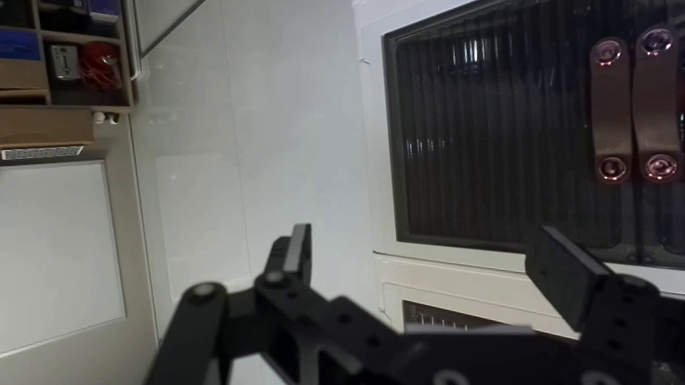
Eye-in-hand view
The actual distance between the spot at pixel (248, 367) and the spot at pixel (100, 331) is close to 4.1 ft.
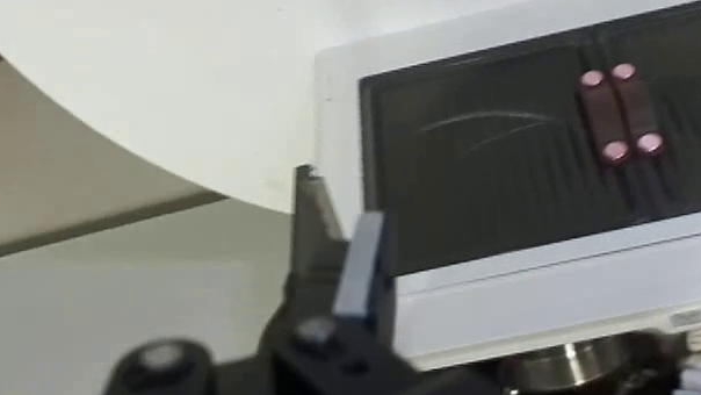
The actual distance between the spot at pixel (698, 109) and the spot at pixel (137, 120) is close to 1.6 ft.
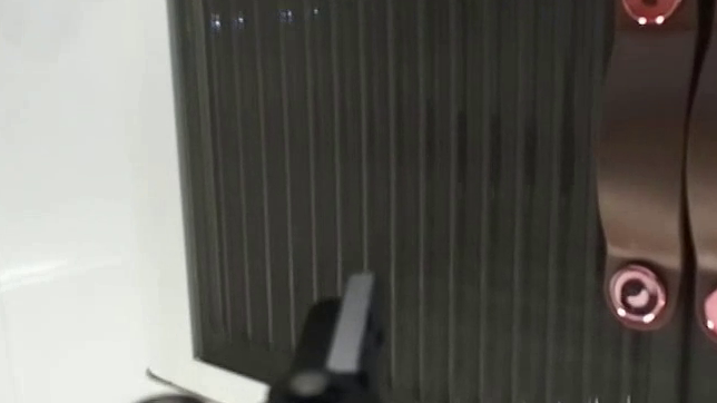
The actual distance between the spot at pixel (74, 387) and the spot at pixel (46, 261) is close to 0.6 ft.
